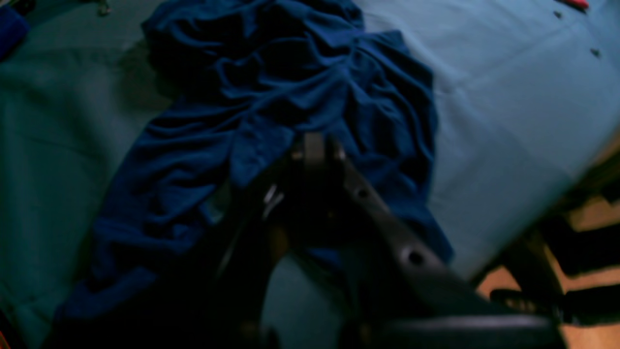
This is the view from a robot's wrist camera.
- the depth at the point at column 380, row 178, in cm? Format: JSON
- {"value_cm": 25.5}
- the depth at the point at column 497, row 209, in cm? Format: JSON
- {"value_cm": 27.3}
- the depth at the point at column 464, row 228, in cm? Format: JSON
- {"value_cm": 26.1}
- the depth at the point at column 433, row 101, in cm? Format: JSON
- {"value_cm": 31.2}
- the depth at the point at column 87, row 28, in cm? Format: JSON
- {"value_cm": 35.6}
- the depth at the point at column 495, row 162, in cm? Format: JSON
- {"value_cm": 29.8}
